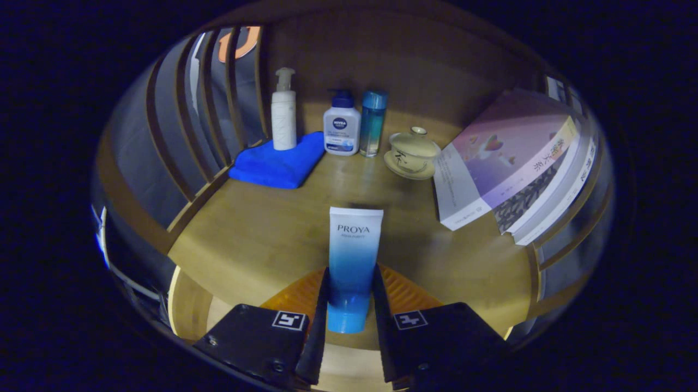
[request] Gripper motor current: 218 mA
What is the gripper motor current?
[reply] 218 mA.
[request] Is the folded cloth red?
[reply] No, it's blue.
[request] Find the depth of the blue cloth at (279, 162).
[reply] 9.6 inches.
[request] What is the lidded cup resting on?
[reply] A saucer.
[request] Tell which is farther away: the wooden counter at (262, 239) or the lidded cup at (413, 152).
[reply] The lidded cup.
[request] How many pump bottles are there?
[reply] Two.
